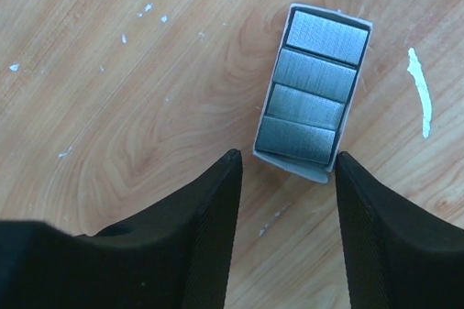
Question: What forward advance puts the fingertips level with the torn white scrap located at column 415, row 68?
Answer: 1.0 in

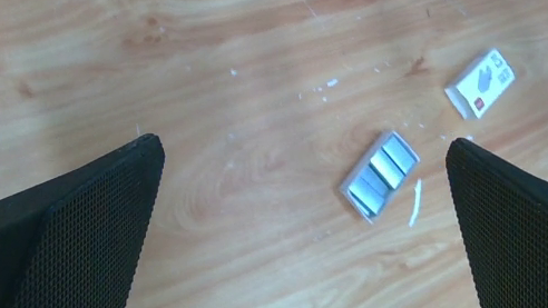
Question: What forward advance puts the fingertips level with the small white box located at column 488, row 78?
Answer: 6.5 in

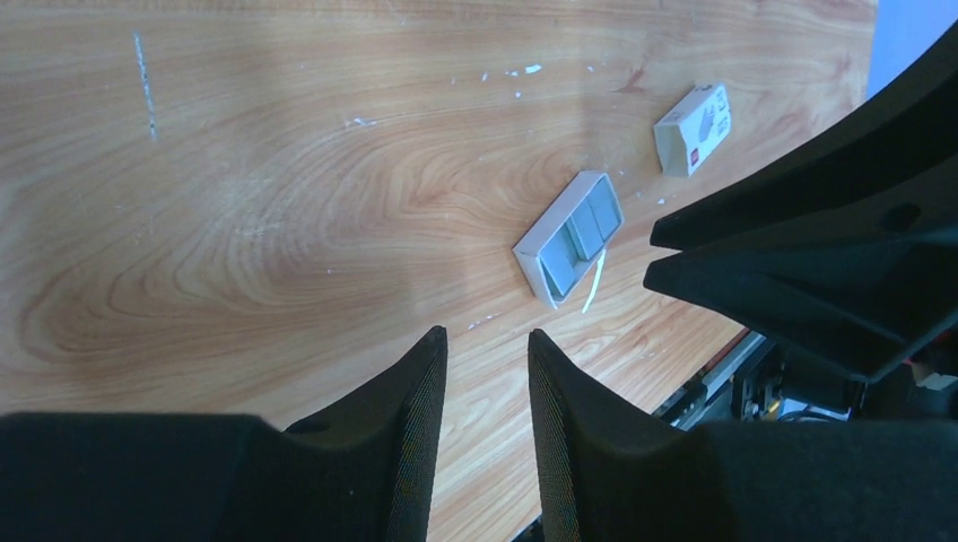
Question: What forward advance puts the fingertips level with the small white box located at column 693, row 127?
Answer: 5.7 in

